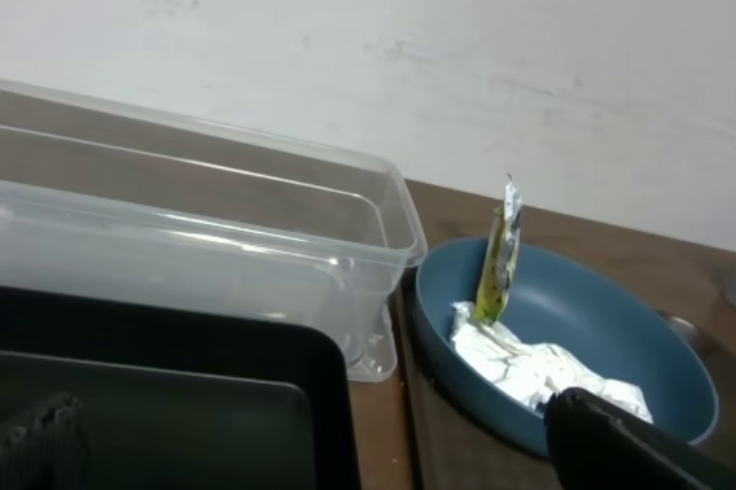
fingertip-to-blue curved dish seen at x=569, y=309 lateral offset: 210 mm right
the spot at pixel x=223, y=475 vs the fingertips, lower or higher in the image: lower
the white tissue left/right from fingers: 141 mm right
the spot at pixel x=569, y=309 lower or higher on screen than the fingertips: higher
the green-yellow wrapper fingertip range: 323 mm
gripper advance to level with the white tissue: 183 mm
